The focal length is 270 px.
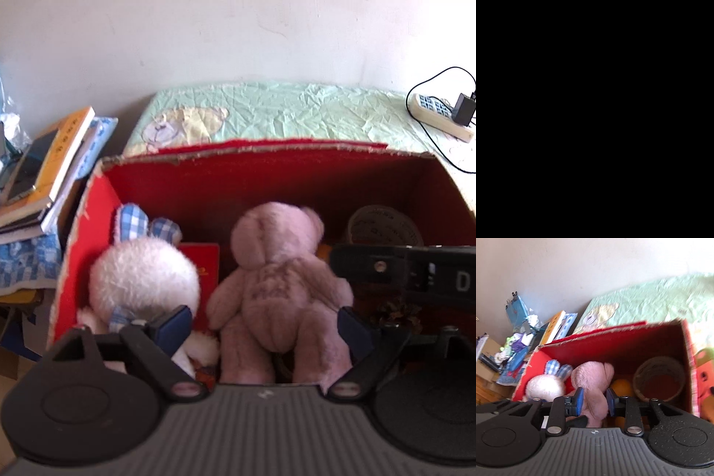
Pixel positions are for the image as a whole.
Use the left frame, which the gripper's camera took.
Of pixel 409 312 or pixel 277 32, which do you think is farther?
pixel 277 32

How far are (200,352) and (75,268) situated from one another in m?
0.10

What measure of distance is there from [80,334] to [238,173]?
0.534 feet

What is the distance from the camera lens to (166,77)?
1.694ft

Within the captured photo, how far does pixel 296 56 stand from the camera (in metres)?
0.48

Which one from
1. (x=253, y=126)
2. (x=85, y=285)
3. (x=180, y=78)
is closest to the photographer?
(x=85, y=285)

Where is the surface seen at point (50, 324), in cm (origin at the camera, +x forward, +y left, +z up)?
(11.9, 10.5, -4.6)

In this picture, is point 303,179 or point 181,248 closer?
point 303,179

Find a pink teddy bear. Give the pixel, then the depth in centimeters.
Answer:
(281, 289), 16.0 centimeters

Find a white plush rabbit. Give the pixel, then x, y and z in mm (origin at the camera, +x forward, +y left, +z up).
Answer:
[142,278], at (148, 55, -23)

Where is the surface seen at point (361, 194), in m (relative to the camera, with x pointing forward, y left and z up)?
(0.228, -0.112, 0.041)

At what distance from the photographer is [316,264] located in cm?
17.0

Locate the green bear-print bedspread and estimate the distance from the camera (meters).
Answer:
[296,110], 0.459 meters

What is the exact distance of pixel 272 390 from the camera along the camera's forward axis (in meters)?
0.06

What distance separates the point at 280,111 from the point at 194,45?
242 mm

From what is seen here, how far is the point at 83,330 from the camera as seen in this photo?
0.09 m

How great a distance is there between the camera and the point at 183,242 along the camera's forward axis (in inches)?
10.68

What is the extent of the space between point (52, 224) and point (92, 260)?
0.24 meters

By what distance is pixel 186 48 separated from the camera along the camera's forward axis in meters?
0.46

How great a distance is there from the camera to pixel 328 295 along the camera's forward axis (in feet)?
0.52

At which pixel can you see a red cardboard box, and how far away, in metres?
(88, 220), 0.170 metres
